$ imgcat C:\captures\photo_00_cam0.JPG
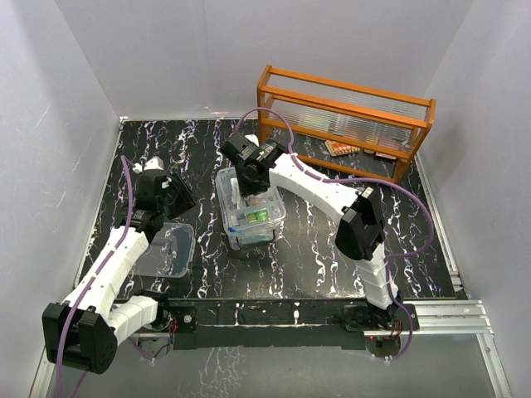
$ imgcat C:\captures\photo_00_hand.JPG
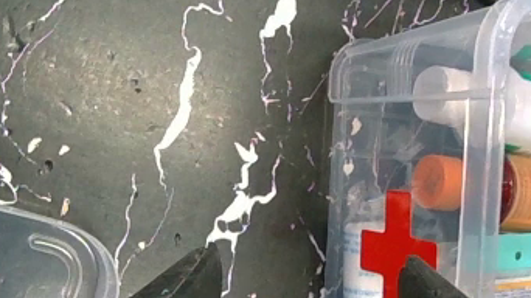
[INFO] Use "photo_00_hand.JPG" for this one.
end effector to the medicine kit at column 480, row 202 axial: 4.5cm.
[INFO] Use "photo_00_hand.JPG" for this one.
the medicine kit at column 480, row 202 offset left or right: Right 5.7cm.
